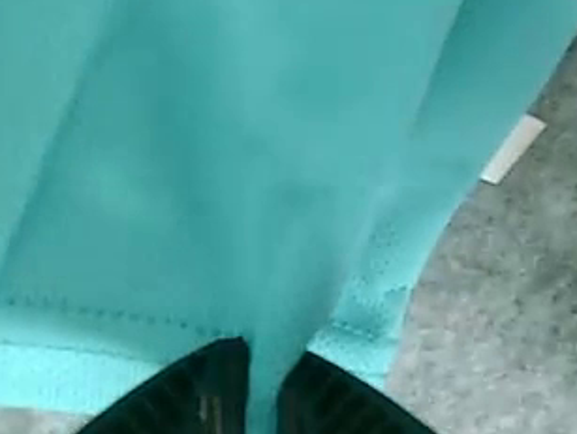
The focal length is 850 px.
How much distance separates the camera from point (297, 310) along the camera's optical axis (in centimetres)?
13.0

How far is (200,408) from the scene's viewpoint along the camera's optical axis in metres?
0.117

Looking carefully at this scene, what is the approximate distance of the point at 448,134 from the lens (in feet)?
0.440

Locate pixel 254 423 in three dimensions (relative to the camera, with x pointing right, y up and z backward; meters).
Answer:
(-0.005, -0.032, -0.132)

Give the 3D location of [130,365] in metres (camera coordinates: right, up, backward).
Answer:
(-0.024, -0.023, -0.131)

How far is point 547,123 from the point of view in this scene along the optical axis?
14.7cm

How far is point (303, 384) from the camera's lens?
0.124 m

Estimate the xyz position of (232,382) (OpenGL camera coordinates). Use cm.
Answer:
(-0.8, -2.4, -12.4)

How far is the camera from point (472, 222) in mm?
154

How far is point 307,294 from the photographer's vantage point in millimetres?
130

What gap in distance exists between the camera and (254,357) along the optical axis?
0.431 ft

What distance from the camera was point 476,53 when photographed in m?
0.131
